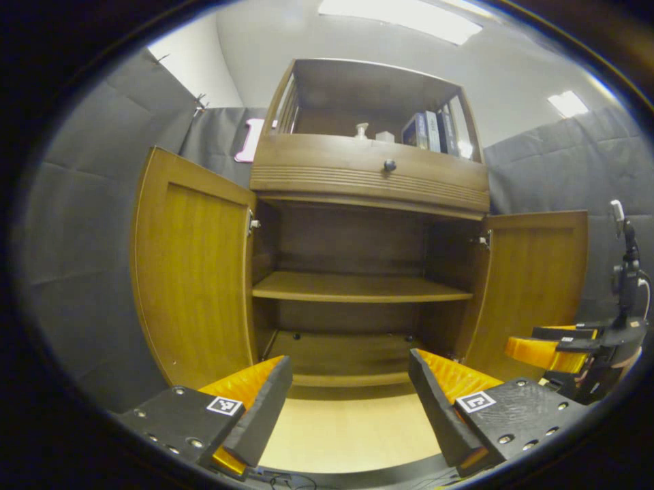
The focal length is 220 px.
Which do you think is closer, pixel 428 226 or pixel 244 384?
pixel 244 384

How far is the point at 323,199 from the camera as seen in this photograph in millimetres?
471

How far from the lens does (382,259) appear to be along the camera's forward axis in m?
0.821

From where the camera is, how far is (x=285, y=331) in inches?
33.12

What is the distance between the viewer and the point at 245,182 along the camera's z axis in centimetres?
103.9

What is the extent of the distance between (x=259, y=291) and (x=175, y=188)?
34.1 cm

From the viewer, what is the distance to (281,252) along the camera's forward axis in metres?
0.819

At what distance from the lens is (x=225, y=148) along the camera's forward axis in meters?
1.039

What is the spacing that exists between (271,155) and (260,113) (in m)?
0.949

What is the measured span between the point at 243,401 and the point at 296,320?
833mm

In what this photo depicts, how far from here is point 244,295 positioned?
0.458m

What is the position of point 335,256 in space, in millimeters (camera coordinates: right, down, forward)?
(32, 48, 821)

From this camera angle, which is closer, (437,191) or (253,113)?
(437,191)

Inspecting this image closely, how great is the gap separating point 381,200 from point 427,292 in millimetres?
305

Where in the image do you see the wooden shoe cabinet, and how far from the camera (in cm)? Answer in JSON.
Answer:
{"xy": [368, 177], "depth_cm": 45.9}

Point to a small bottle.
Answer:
(360, 129)

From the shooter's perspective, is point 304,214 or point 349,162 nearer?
point 349,162

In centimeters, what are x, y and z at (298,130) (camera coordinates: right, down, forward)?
(-12.6, -51.9, 75.6)

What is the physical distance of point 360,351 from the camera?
0.689 m
